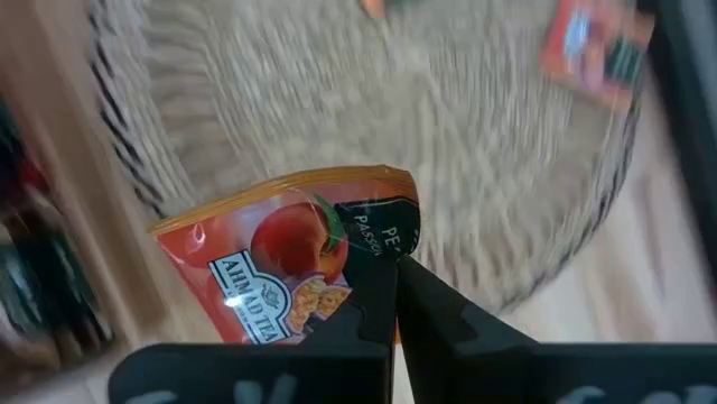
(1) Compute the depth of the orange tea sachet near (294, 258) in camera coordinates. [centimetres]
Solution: 10.5 centimetres
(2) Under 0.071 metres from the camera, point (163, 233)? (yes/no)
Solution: no
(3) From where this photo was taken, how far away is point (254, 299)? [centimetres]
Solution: 11.0 centimetres
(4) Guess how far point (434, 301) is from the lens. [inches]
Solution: 3.0 inches
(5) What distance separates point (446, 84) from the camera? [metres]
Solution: 0.248 metres
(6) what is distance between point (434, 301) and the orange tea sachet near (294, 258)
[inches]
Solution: 1.8 inches
